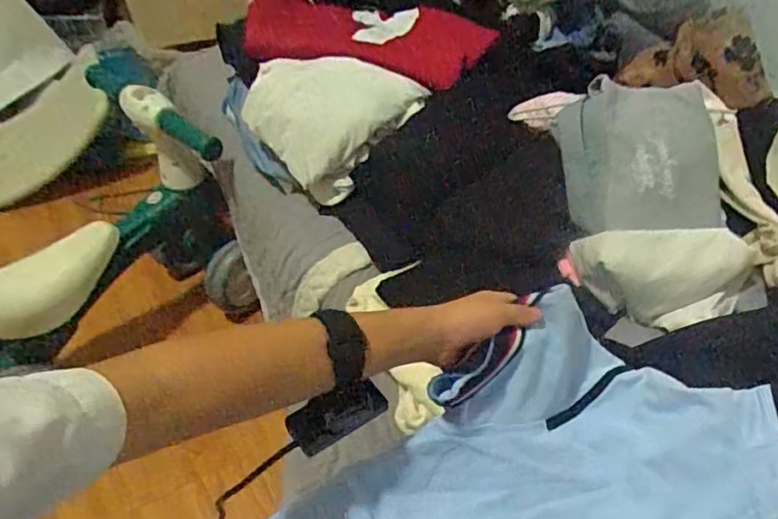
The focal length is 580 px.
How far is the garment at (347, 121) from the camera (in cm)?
76.5
